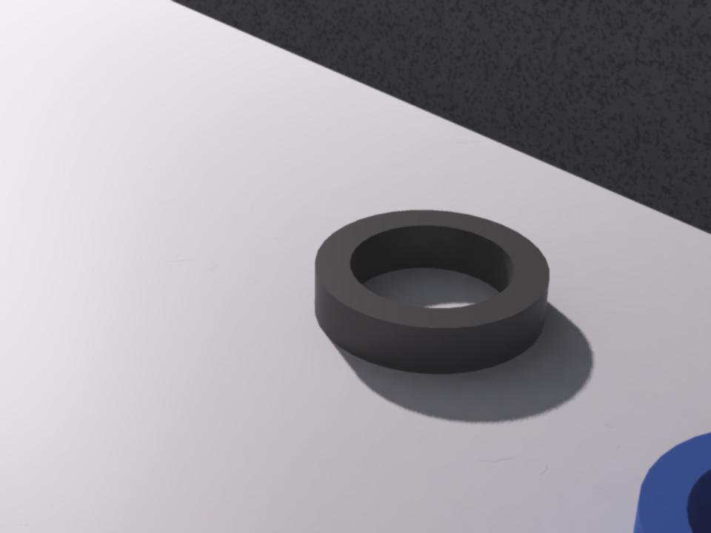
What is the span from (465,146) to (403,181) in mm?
60

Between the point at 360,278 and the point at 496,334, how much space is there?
0.295 ft

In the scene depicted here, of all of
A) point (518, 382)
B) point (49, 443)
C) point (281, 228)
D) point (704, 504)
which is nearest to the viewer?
point (704, 504)

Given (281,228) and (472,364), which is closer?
(472,364)

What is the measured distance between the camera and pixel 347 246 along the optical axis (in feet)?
2.147

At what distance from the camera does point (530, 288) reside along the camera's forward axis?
24.63 inches

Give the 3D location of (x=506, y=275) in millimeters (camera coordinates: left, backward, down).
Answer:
(-72, -657, 4)

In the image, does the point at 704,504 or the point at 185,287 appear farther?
the point at 185,287

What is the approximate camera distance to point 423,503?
532 mm

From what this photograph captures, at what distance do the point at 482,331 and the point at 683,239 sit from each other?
0.170 meters

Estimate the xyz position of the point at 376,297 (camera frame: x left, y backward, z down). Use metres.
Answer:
(-0.009, -0.615, 0.014)

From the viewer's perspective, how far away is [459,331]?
597 mm

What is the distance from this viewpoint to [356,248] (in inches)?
25.78

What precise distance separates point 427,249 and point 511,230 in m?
0.042

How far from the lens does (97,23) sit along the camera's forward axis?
0.969 meters

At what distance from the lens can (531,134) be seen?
3.742 feet

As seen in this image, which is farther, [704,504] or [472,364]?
[472,364]

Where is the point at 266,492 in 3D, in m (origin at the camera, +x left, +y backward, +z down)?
(0.034, -0.535, 0.087)

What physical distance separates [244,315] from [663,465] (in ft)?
0.771

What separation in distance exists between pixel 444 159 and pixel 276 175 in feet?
0.321

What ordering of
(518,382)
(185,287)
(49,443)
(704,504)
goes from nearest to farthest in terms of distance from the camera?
(704,504), (49,443), (518,382), (185,287)

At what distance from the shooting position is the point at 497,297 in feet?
2.028

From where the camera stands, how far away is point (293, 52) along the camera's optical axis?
1.334 meters
